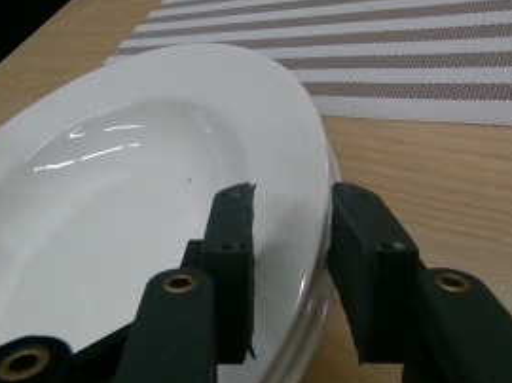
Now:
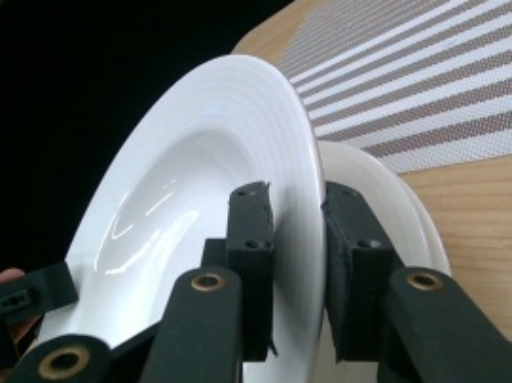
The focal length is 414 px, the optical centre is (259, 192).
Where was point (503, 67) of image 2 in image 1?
[412, 42]
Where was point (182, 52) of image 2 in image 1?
out of view
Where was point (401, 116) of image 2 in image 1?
[315, 62]
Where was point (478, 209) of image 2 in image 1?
[369, 160]
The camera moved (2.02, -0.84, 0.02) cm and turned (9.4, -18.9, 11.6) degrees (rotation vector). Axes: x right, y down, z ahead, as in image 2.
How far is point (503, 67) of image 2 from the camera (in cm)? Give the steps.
In image 1: (412, 42)
Lens distortion: small
Without the rotation = (412, 42) rotated by (-9.4, 18.9, -11.6) degrees = (546, 50)
Parallax in x = 546 - 503 = 43 px
Pixels from centre = 546 - 259 = 287 px
Depth = (focal length * move right - pixels from centre * move ahead) / parallax = (414 * 2.02 - 287 * 0.02) / 43 = (836.28 - 5.74) / 43 = 830.54 / 43 = 19.3 cm
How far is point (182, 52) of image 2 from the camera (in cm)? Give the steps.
In image 1: out of view, so can't triangulate
Depth ~ 136.1 cm
